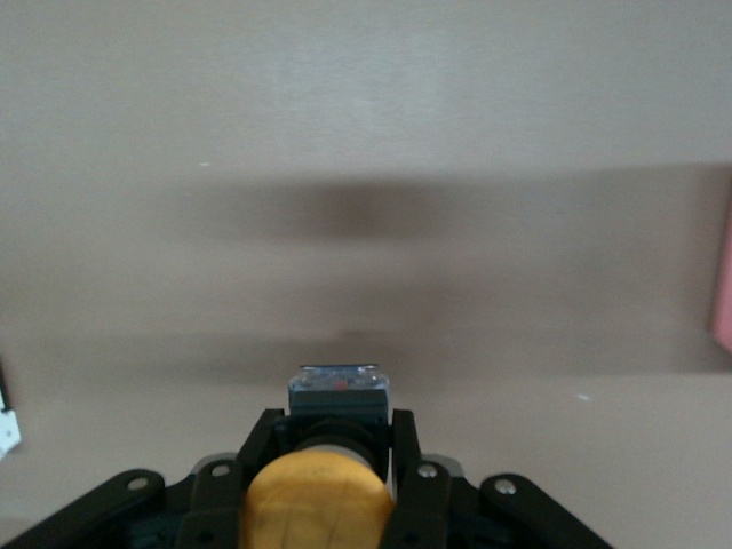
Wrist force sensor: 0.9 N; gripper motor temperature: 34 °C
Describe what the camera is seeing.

A black gripper with a rounded yellow part in its middle reaches in from the bottom of the view, over a plain greyish surface. A small clear-topped item sits at the gripper's tip, and soft shadows stretch across the surface. Part of something pink shows at the right edge, and a bit of something white and black shows at the left edge.

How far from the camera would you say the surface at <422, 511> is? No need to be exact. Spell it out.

Ten centimetres.

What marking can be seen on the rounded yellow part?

Faint grid-like lines

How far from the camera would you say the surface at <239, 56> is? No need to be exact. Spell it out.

Twenty centimetres.

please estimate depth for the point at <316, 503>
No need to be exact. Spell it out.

Ten centimetres.

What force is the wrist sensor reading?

0.9 N

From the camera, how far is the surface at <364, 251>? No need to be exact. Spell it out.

Twenty-three centimetres.

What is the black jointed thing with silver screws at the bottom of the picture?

It is the robot's gripper.

